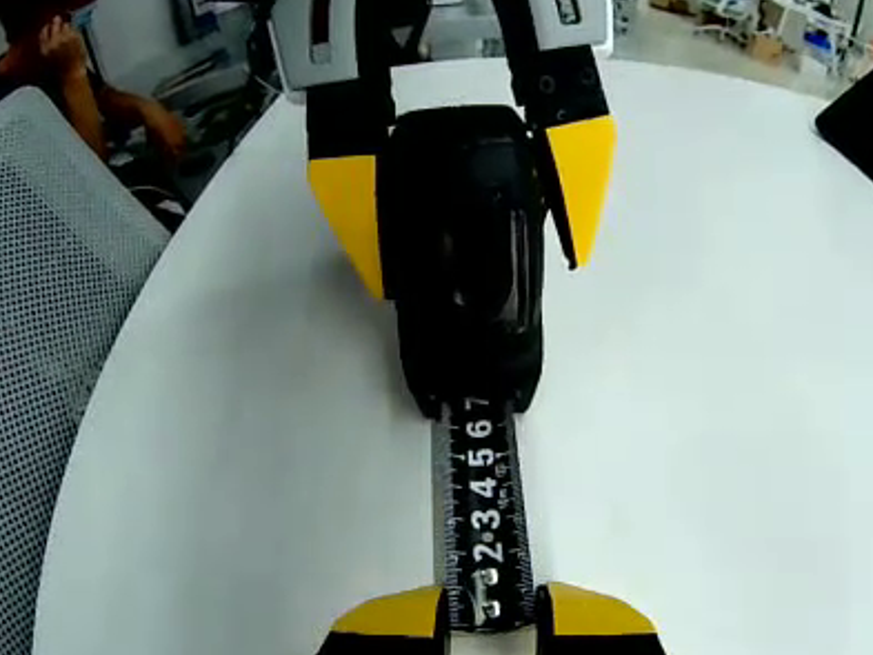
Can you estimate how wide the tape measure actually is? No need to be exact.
I'd say 0.02 m.

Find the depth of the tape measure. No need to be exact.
Depth: 0.12 m.

